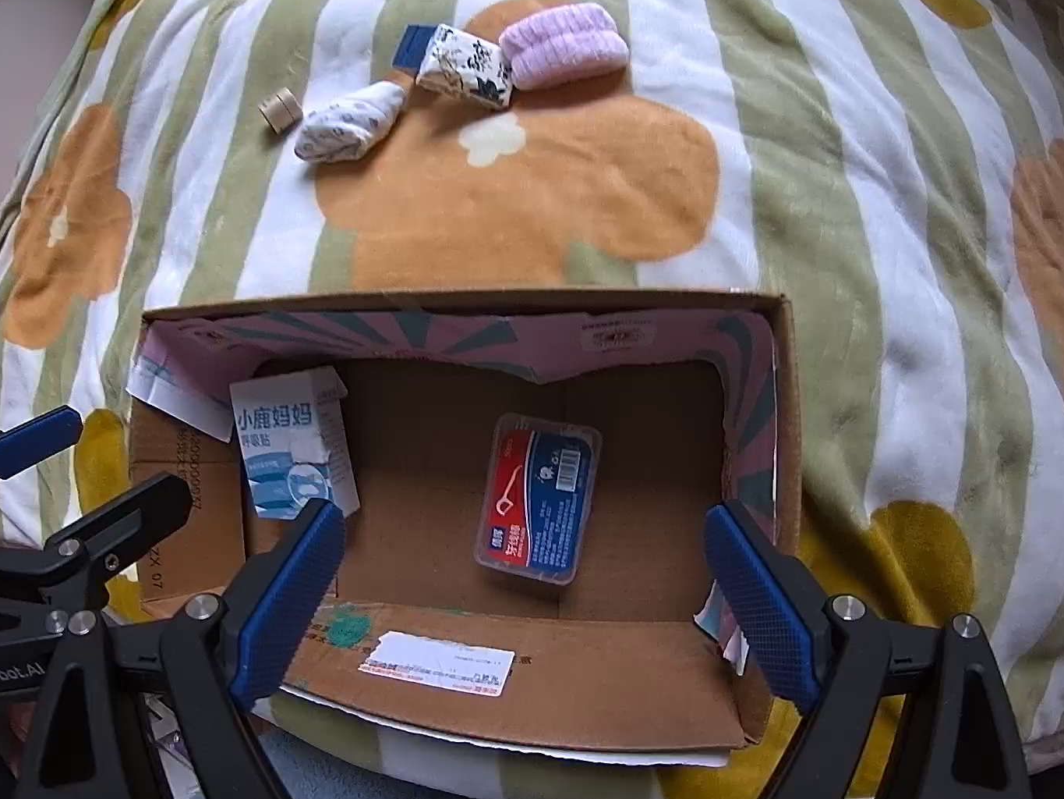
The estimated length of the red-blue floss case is 8 cm.
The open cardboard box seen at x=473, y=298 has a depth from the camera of 16 cm.
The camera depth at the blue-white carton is 24 cm.
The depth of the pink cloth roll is 25 cm.
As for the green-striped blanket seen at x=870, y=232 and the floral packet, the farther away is the floral packet.
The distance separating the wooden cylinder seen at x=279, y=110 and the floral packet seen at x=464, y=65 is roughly 16 cm.
